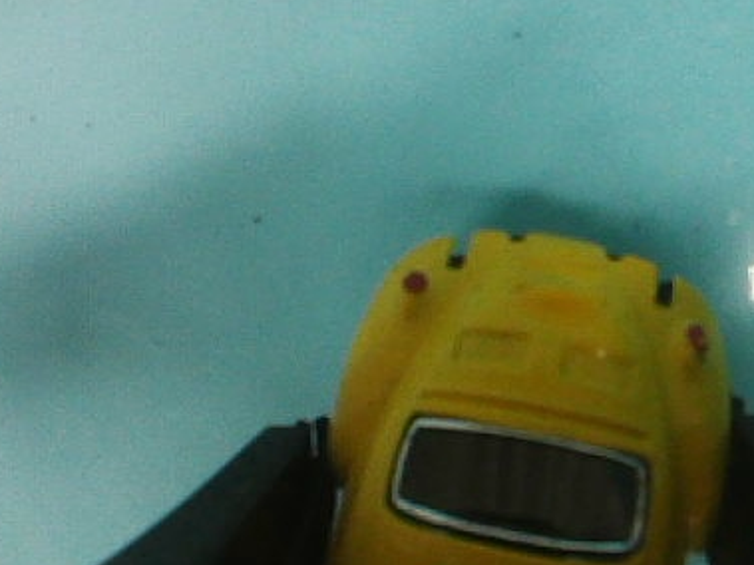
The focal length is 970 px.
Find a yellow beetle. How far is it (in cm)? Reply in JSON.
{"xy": [532, 420], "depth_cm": 10.1}
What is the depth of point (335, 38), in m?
0.140
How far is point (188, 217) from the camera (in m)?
0.145
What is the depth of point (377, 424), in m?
0.109
